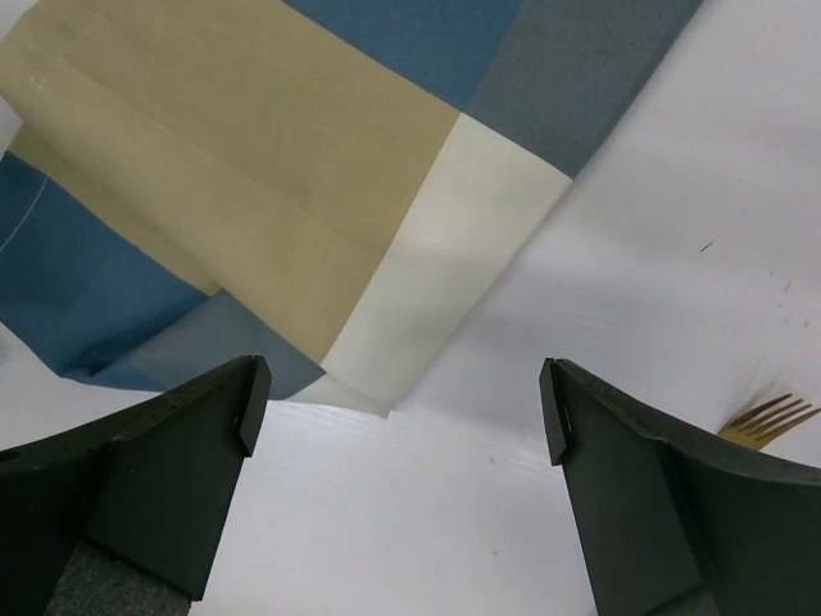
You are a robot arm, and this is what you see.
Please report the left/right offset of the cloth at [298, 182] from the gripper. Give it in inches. 2 inches left.
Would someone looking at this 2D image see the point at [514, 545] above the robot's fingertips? No.
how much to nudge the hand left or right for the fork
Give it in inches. 8 inches right.
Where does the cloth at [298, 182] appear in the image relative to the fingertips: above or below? Above.
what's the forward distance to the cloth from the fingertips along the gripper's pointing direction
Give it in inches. 5 inches.
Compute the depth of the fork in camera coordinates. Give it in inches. 11 inches.
